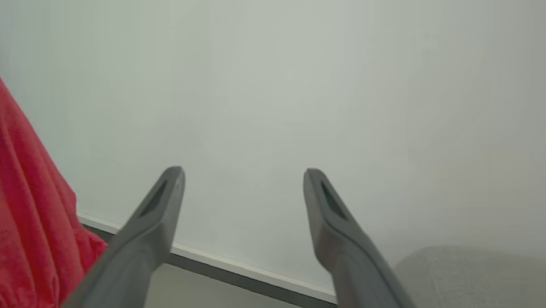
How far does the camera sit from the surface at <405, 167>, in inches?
22.9 inches
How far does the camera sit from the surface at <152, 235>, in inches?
3.1 inches
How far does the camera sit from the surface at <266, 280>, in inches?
28.8 inches
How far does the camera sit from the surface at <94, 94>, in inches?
27.2 inches
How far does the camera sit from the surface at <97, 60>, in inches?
26.0 inches
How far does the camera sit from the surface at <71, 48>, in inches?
26.2 inches
